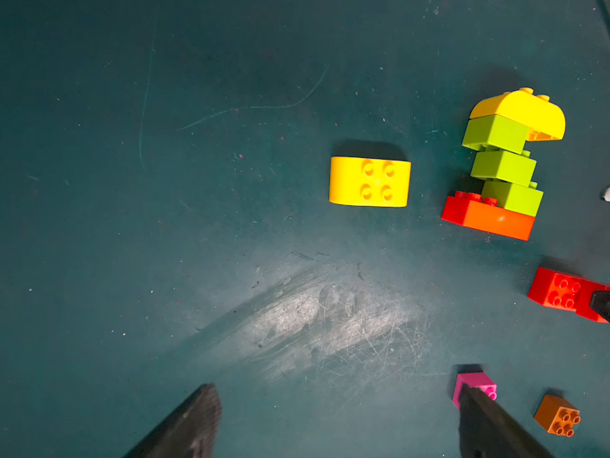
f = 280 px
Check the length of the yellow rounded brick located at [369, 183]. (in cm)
Maybe 6 cm.

